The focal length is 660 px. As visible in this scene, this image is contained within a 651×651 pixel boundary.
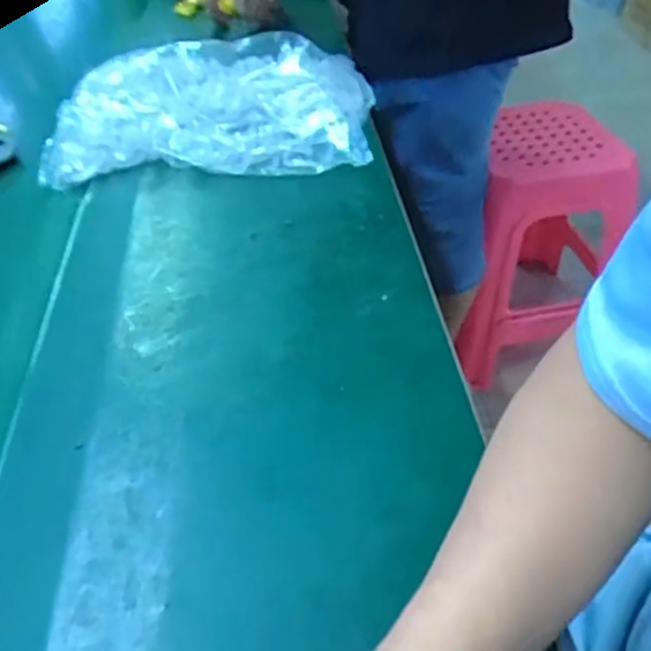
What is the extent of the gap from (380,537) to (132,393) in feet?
0.646

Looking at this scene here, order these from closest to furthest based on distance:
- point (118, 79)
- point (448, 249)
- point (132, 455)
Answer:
point (132, 455) → point (118, 79) → point (448, 249)

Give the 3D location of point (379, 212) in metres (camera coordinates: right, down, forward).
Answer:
(0.050, -0.105, 0.616)

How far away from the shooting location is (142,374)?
46.7 centimetres

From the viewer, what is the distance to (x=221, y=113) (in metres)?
0.745

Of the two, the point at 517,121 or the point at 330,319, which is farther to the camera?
the point at 517,121

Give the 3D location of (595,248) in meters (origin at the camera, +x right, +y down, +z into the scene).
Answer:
(0.565, -0.161, 1.386)

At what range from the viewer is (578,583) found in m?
0.302

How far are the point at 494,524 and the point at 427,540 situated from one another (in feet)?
0.227

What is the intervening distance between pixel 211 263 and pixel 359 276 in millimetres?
126

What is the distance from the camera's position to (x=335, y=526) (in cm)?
37.5

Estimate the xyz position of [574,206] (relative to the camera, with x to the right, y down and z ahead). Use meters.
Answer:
(0.430, -0.206, 1.143)

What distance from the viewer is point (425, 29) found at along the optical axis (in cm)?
91.7

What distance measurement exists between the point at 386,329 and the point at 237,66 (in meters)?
0.533

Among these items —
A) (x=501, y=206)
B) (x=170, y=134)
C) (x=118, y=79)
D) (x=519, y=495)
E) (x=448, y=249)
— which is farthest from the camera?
(x=501, y=206)

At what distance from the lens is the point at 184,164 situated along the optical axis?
0.692m

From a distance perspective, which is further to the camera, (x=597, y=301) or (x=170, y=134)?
(x=170, y=134)

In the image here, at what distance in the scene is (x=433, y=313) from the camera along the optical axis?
0.502 meters

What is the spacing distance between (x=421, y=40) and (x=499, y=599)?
0.853 m

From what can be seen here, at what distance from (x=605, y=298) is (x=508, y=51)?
0.897 metres

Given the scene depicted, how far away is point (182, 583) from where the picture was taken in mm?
353

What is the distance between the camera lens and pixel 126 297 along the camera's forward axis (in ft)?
1.738

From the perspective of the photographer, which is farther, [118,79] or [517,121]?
[517,121]
